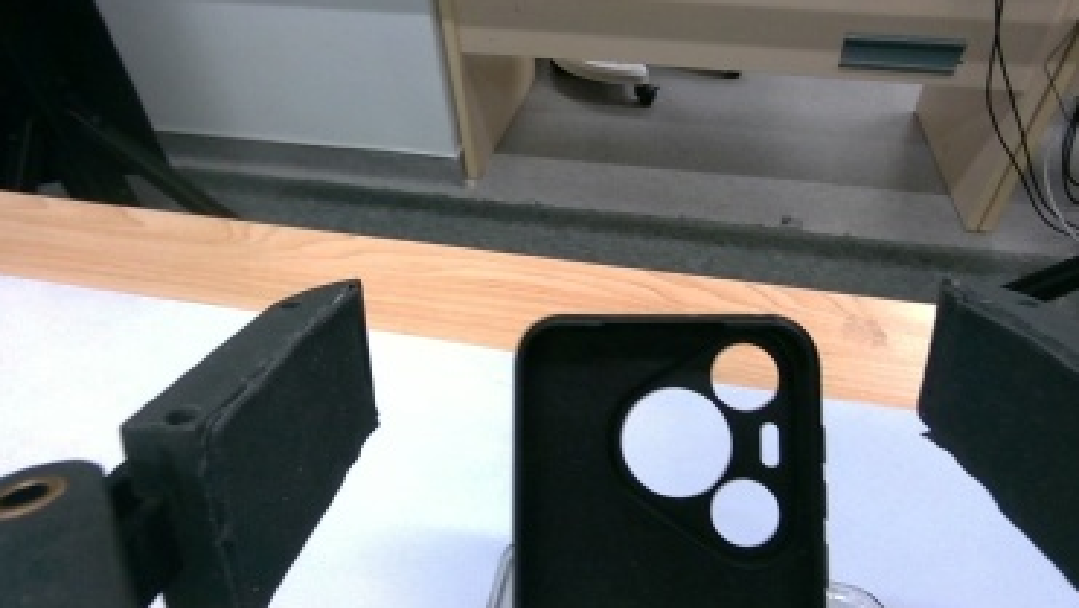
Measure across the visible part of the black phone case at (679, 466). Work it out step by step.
Actual span ≈ 7.8 cm
Opposite edges: (516, 466), (821, 466)
Span in the image = 821 − 516 = 305 px
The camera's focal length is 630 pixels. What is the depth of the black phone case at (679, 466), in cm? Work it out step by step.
Depth = focal length × actual span / span in the image = 630 × 7.8 / 305 = 16.1 cm
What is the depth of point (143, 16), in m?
1.411
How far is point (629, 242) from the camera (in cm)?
140.0
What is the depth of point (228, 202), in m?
1.547
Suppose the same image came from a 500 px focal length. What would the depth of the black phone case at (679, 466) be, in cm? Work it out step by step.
Depth = focal length × actual span / span in the image = 500 × 7.8 / 305 = 12.8 cm
